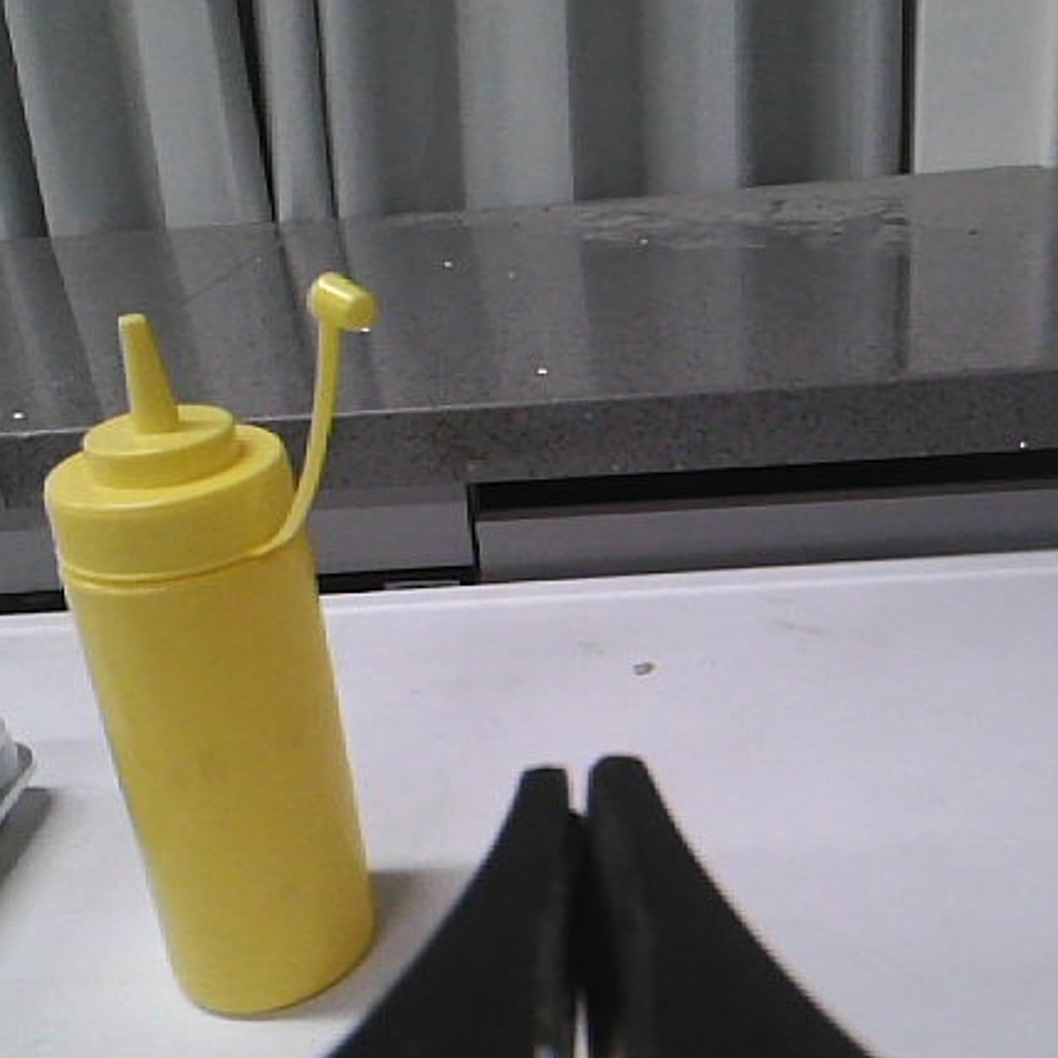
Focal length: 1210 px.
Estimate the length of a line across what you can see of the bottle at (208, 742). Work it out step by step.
Actual span ≈ 17.7 cm
Opposite edges: (207, 1007), (210, 406)
Span in the image = √((210 − 207)² + (1007 − 406)²) = 601 px
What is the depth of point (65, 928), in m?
0.403
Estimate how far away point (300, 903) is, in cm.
35.0
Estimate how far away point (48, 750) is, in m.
0.509
